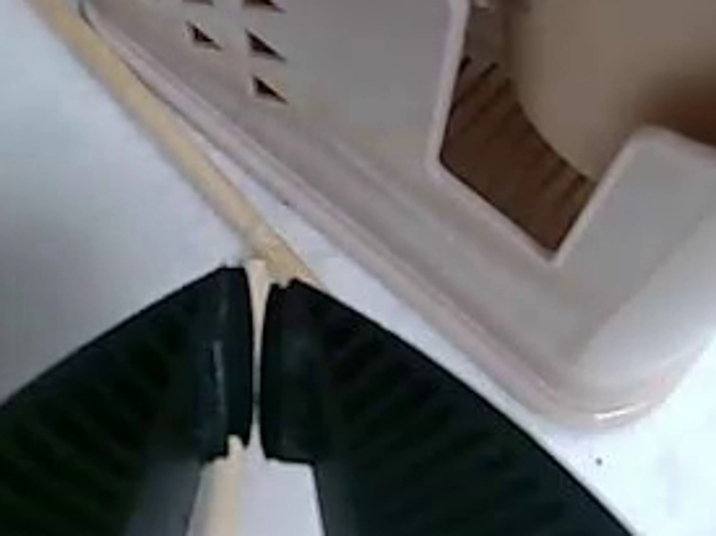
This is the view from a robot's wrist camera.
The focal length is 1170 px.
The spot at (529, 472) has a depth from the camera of 10.4 cm.
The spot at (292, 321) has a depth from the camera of 13.2 cm.
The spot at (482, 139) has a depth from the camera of 16.8 cm.
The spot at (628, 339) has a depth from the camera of 17.8 cm.
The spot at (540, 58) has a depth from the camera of 13.9 cm.
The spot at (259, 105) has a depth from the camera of 20.4 cm.
